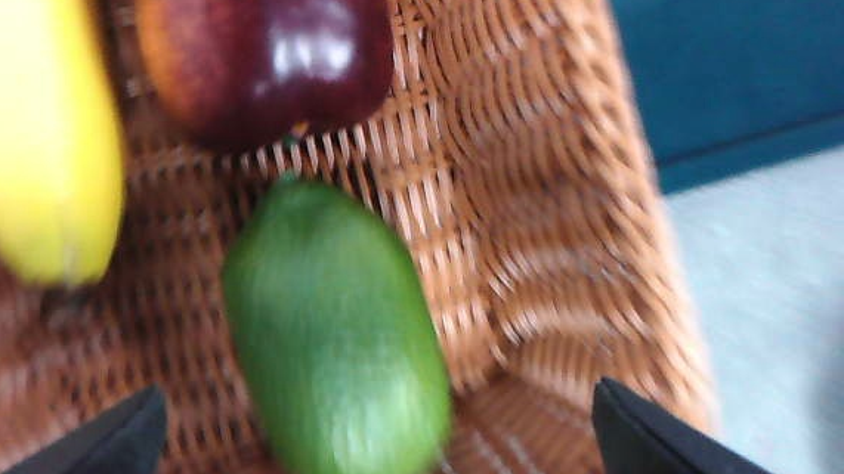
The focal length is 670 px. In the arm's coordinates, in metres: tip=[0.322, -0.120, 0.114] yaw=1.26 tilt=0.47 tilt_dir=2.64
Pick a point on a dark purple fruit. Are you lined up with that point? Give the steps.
Dark purple fruit: at (268, 25)
Where the gripper would land: (373, 382)
Error right in the picture: about -0.024 m
Error up in the picture: about 0.082 m
Picture right, in the arm's axes = (cos(yaw), sin(yaw)) = (cos(1.26), sin(1.26)) = (0.306, 0.952)
Picture up, in the arm's axes = (-sin(yaw), cos(yaw)) = (-0.952, 0.306)
Move = error right * picture right + error up * picture up = -0.024 * (0.306, 0.952) + 0.082 * (-0.952, 0.306) = (-0.085, 0.002) m
New position = tip + move = (0.322, -0.120) + (-0.085, 0.002) = (0.237, -0.118) m
Length of the move = sqrt((-0.085)^2 + 0.002^2) = 0.085 m
Lined up (within 0.02 m)? 0.085 >= 0.02, so no
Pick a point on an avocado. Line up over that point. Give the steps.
Avocado: at (337, 341)
Where the gripper would land: (373, 382)
Error right in the picture: about -0.008 m
Error up in the picture: about 0.009 m
Picture right, in the arm's axes = (cos(yaw), sin(yaw)) = (cos(1.26), sin(1.26)) = (0.306, 0.952)
Picture up, in the arm's axes = (-sin(yaw), cos(yaw)) = (-0.952, 0.306)
Move = error right * picture right + error up * picture up = -0.008 * (0.306, 0.952) + 0.009 * (-0.952, 0.306) = (-0.011, -0.005) m
New position = tip + move = (0.322, -0.120) + (-0.011, -0.005) = (0.311, -0.125) m
Length of the move = sqrt((-0.011)^2 + (-0.005)^2) = 0.012 m
Lined up to begin with (within 0.02 m)? 0.012 < 0.02, so yes
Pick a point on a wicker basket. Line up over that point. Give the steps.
Wicker basket: at (519, 151)
Where the gripper would land: (373, 382)
Error right in the picture: about 0.044 m
Error up in the picture: about 0.061 m
Picture right, in the arm's axes = (cos(yaw), sin(yaw)) = (cos(1.26), sin(1.26)) = (0.306, 0.952)
Picture up, in the arm's axes = (-sin(yaw), cos(yaw)) = (-0.952, 0.306)
Move = error right * picture right + error up * picture up = 0.044 * (0.306, 0.952) + 0.061 * (-0.952, 0.306) = (-0.045, 0.061) m
New position = tip + move = (0.322, -0.120) + (-0.045, 0.061) = (0.277, -0.059) m
Length of the move = sqrt((-0.045)^2 + 0.061^2) = 0.076 m
Lined up to begin with (within 0.02 m)? 0.076 >= 0.02, so no
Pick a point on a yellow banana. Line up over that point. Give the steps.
Yellow banana: at (9, 77)
Where the gripper would land: (373, 382)
Error right in the picture: about -0.087 m
Error up in the picture: about 0.073 m
Picture right, in the arm's axes = (cos(yaw), sin(yaw)) = (cos(1.26), sin(1.26)) = (0.306, 0.952)
Picture up, in the arm's axes = (-sin(yaw), cos(yaw)) = (-0.952, 0.306)
Move = error right * picture right + error up * picture up = -0.087 * (0.306, 0.952) + 0.073 * (-0.952, 0.306) = (-0.096, -0.060) m
New position = tip + move = (0.322, -0.120) + (-0.096, -0.060) = (0.226, -0.180) m
Length of the move = sqrt((-0.096)^2 + (-0.060)^2) = 0.113 m
Lined up to begin with (within 0.02 m)? 0.113 >= 0.02, so no
